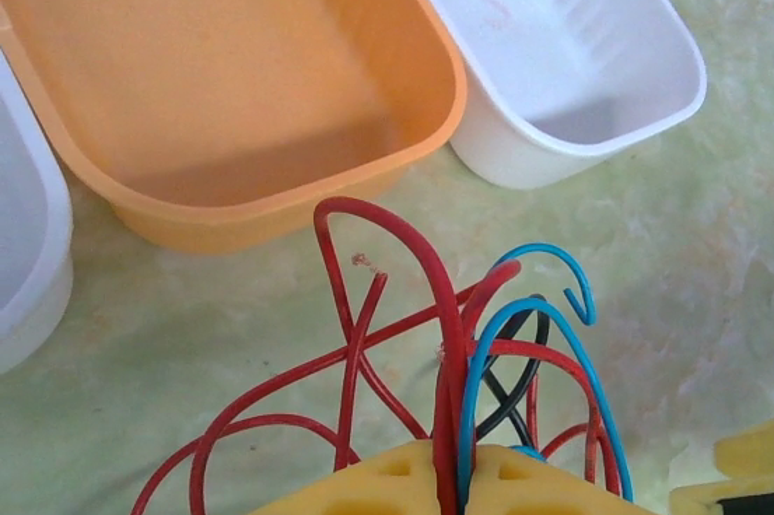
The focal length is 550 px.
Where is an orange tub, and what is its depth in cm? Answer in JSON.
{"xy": [221, 79], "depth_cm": 27.1}
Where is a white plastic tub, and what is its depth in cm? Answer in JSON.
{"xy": [585, 65], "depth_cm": 37.4}
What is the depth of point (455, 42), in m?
0.25
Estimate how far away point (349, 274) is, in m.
0.26
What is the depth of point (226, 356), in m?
0.23
